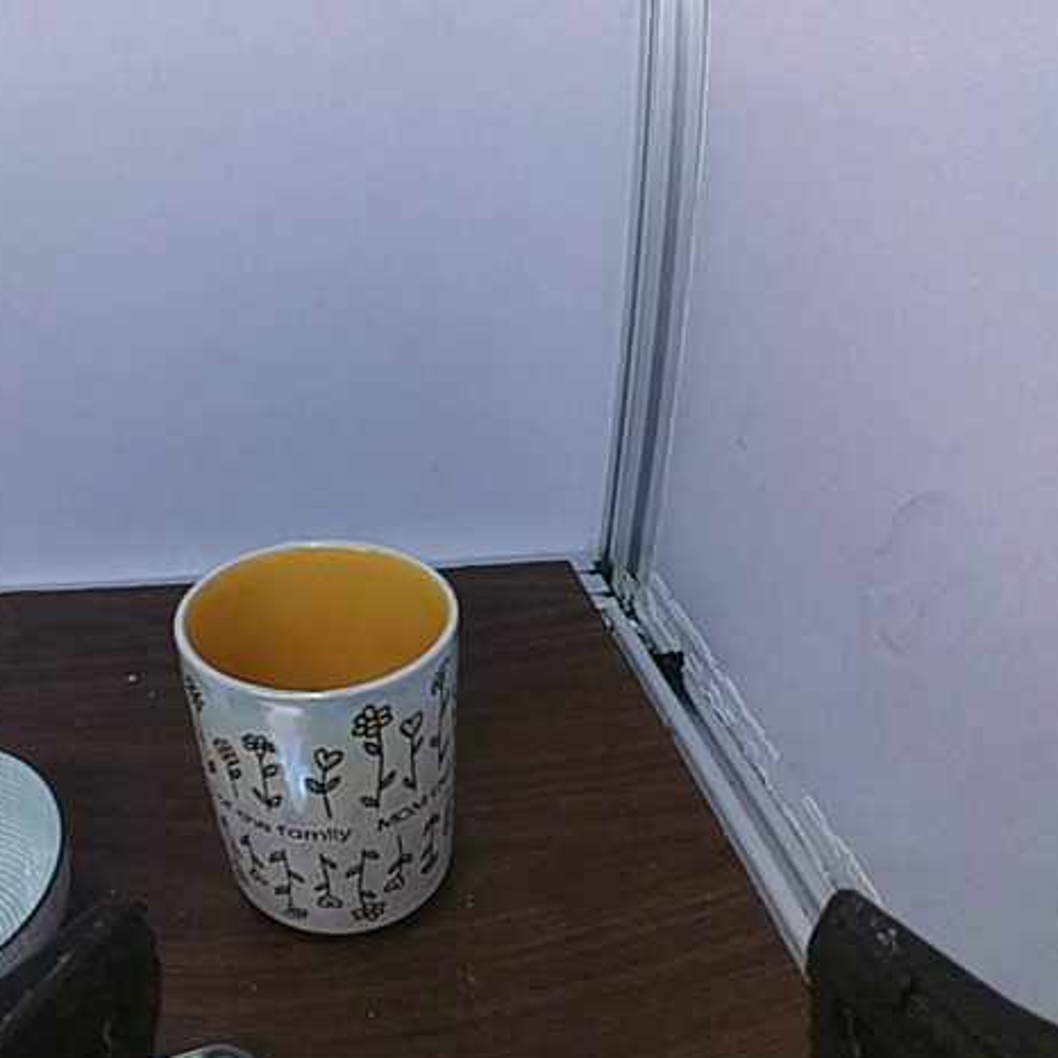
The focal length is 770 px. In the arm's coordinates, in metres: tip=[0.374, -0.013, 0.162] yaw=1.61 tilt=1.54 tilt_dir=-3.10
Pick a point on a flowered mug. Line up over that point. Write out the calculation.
Flowered mug: at (316, 648)
Going straight down, the gripper lands: below the picture
Offset right in the picture ≈ -0.056 m
Offset up in the picture ≈ 0.171 m
Picture right, in the arm's axes = (cos(yaw), sin(yaw)) = (cos(1.61), sin(1.61)) = (-0.039, 0.999)
Picture up, in the arm's axes = (-sin(yaw), cos(yaw)) = (-0.999, -0.039)
Move = offset right × picture right + offset up × picture up = -0.056 × (-0.039, 0.999) + 0.171 × (-0.999, -0.039) = (-0.169, -0.063) m
New position = tip + move = (0.374, -0.013) + (-0.169, -0.063) = (0.205, -0.076) m
Distance to move = √((-0.169)² + (-0.063)²) = 0.180 m
Lined up already (within 0.02 m)? 0.180 ≥ 0.02, so no
